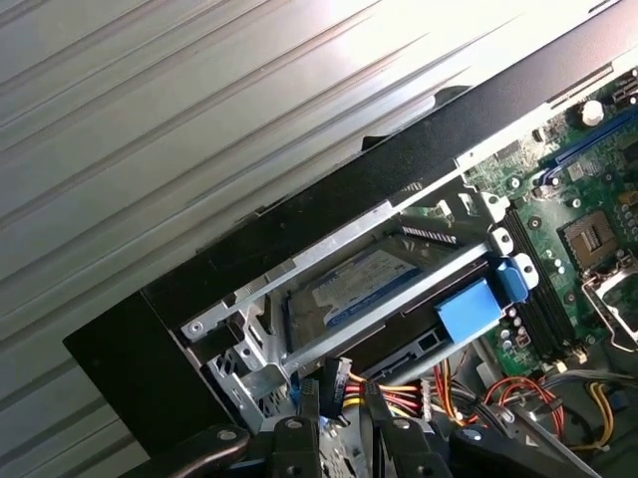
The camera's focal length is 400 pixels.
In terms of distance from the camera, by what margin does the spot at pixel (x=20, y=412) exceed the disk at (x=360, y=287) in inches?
Around 3.0 inches
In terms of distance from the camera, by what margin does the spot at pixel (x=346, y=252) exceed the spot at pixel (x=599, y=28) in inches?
Around 6.7 inches
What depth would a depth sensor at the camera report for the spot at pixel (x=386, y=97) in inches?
Around 12.5 inches
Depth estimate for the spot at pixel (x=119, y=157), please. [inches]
Around 11.8 inches
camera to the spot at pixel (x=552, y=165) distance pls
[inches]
Around 12.3 inches
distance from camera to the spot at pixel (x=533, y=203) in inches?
Around 12.6 inches
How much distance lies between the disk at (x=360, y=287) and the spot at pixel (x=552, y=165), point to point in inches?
Around 7.9 inches
